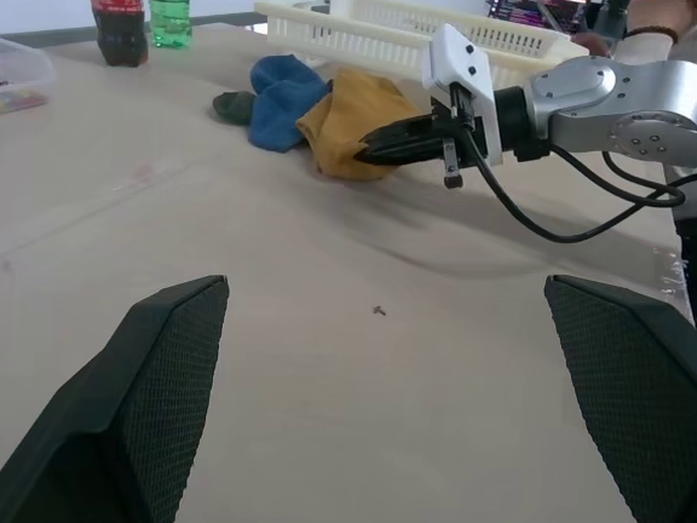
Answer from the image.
So how far away from us is the spot at pixel (419, 145) in this picture? 35.3 centimetres or so.
So how far away from us is the spot at pixel (678, 406) in this picture? 6.4 centimetres or so.
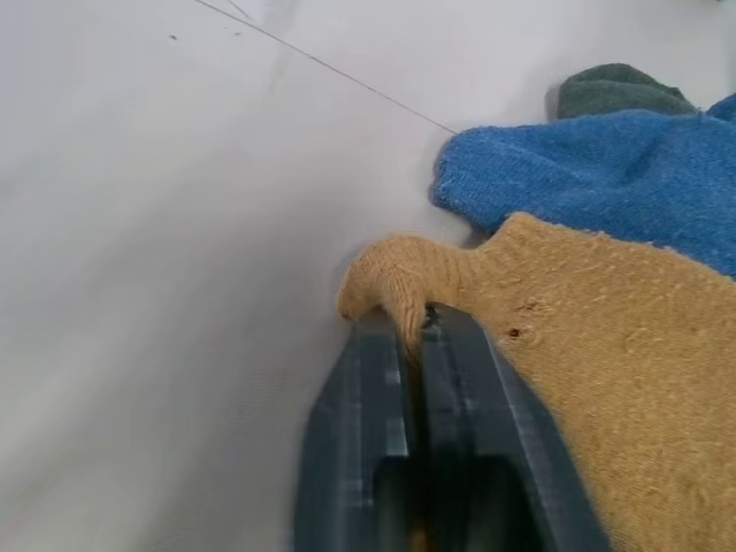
So how far away from us is the blue sock at (587, 173) in this picture? 13.1 centimetres or so.
So how far away from us is the spot at pixel (152, 43) in this picture? 14.6 centimetres or so.
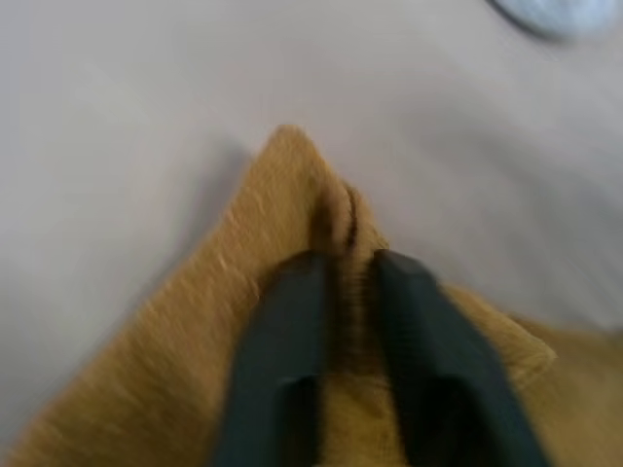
So how far away from us is the spot at pixel (405, 264) in this picture? 8.3 centimetres or so.
So how far away from us is the crumpled mustard sock at (242, 292) in this picture? 8.6 centimetres or so.
